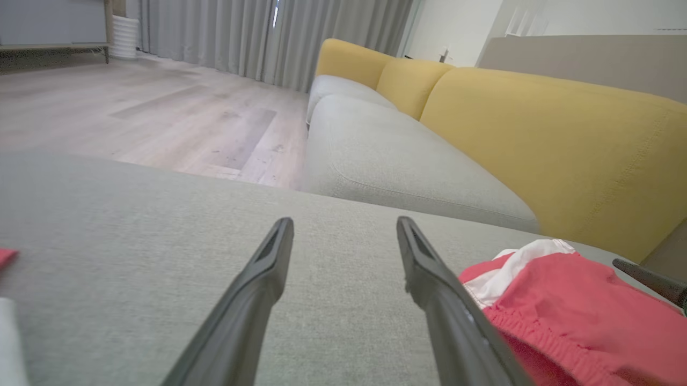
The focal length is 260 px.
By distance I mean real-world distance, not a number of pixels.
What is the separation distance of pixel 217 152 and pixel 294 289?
1210 millimetres

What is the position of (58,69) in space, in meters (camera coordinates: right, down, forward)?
(-1.917, -0.908, 1.634)

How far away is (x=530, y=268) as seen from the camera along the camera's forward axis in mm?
211

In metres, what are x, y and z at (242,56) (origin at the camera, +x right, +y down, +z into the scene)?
(-1.189, -1.762, 3.053)

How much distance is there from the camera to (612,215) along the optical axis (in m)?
0.569

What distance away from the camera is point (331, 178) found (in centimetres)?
54.3

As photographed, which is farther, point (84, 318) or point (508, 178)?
point (508, 178)

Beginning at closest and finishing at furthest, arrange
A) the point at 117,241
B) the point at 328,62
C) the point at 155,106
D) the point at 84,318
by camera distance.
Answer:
the point at 84,318 < the point at 117,241 < the point at 155,106 < the point at 328,62

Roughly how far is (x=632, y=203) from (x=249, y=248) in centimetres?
79.3

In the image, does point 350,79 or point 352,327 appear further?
point 350,79

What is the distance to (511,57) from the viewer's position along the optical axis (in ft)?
4.403

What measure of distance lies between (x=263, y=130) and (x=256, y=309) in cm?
171.7

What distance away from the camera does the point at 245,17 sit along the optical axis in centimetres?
287.0

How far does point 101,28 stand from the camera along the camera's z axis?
6.251 feet

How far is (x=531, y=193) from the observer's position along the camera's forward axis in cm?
71.6

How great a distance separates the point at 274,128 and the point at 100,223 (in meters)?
1.654

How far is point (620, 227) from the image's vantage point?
0.580m

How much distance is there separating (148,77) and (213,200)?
246.9 centimetres

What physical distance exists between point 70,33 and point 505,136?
2.690 meters

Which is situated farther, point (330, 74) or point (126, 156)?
point (330, 74)

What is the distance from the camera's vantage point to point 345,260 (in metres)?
0.230

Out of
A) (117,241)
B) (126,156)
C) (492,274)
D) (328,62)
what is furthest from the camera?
(328,62)

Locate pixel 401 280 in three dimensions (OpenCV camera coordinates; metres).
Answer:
(0.049, 0.065, 0.225)
